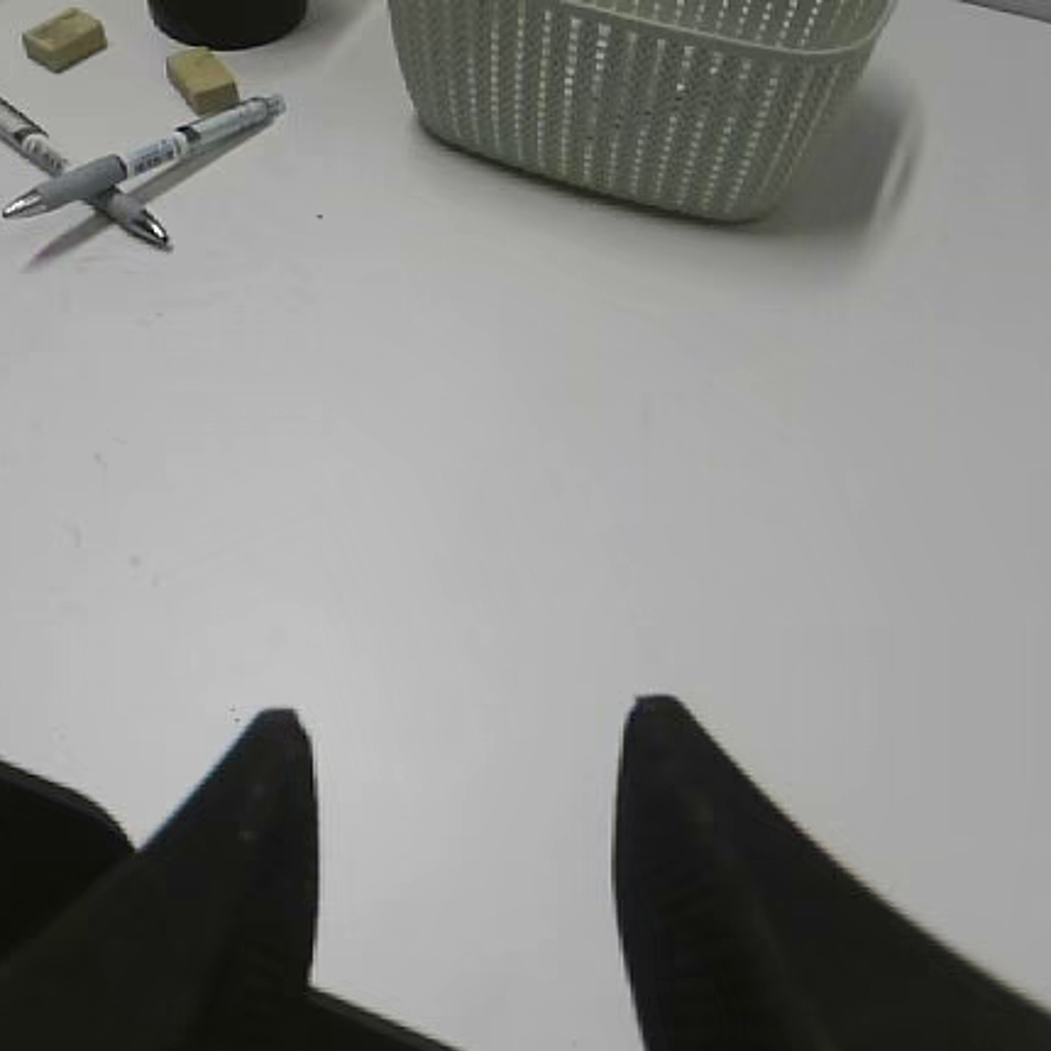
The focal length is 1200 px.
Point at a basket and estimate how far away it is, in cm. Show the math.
Pixel: (639, 89)
Edge pixels: (416, 111), (839, 111)
Apparent span = 839 - 416 = 423 px
Physical span ≈ 18.1 cm
Depth = focal length * physical span / apparent span = 1200 * 18.1 / 423 = 51.3 cm
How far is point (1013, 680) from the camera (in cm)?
39.4
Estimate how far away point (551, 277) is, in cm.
49.9
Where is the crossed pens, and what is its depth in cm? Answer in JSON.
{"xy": [113, 174], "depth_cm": 49.7}
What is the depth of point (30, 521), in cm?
41.7
